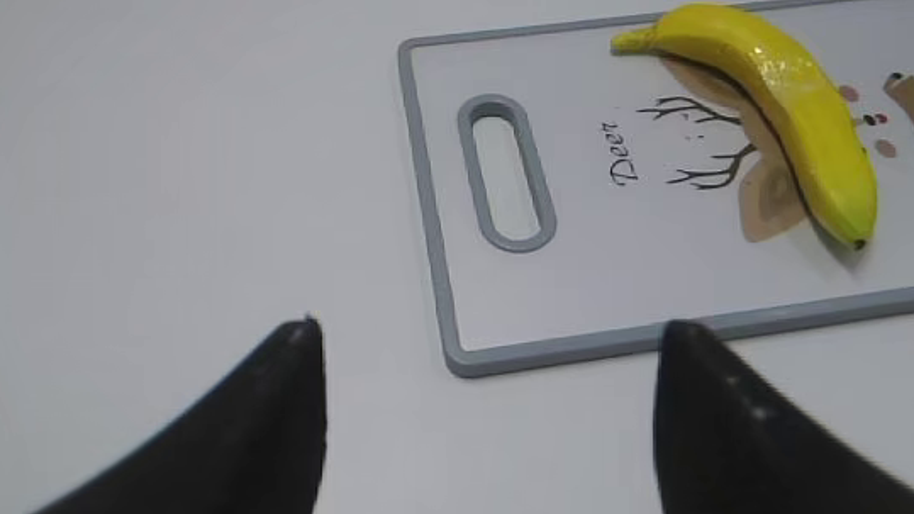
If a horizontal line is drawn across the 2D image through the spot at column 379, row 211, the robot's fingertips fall below it.
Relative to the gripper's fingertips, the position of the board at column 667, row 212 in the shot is higher.
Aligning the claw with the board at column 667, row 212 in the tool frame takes 0.095 meters right and 0.099 meters down.
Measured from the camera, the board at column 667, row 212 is 0.425 meters away.
